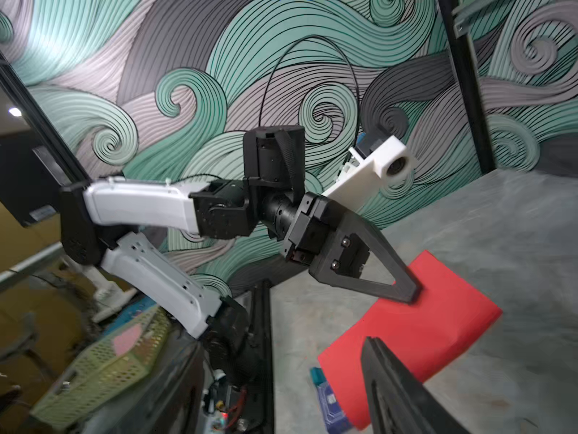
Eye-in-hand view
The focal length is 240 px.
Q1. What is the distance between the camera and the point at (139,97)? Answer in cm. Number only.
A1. 61.2

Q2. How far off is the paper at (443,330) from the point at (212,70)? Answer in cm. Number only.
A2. 67.8

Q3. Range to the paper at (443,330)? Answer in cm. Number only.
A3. 15.6

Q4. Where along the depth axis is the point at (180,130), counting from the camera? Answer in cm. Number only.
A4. 64.3

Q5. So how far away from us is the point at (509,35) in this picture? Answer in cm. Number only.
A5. 54.9

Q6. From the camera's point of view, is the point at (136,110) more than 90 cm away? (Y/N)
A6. N

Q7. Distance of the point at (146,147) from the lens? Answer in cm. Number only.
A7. 64.8

